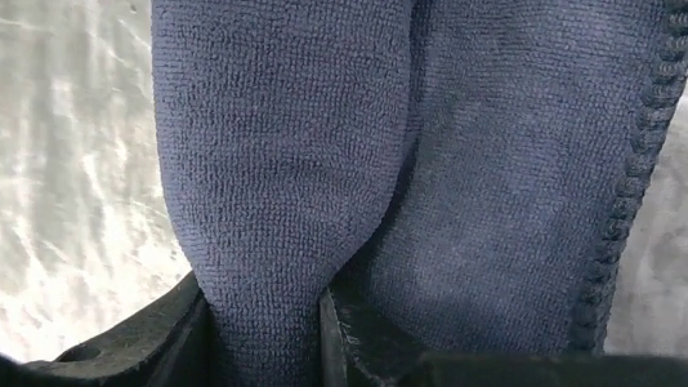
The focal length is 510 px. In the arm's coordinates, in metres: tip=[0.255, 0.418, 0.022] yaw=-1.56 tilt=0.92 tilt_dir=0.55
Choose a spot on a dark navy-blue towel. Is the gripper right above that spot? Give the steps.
Dark navy-blue towel: pixel (418, 88)
Spot straight below the gripper: (301, 251)
Error right in the image ≈ 0.043 m
Error up in the image ≈ 0.048 m
Image right, in the arm's axes = (cos(yaw), sin(yaw)) = (cos(-1.56), sin(-1.56)) = (0.011, -1.000)
Image up, in the arm's axes = (-sin(yaw), cos(yaw)) = (1.000, 0.011)
Move = error right · image right + error up · image up = 0.043 · (0.011, -1.000) + 0.048 · (1.000, 0.011) = (0.048, -0.042) m
Target = tip + move = (0.255, 0.418) + (0.048, -0.042) = (0.303, 0.376) m
Length of the move = √(0.048² + (-0.042)²) = 0.064 m
Lined up (within 0.02 m)? 0.064 ≥ 0.02, so no
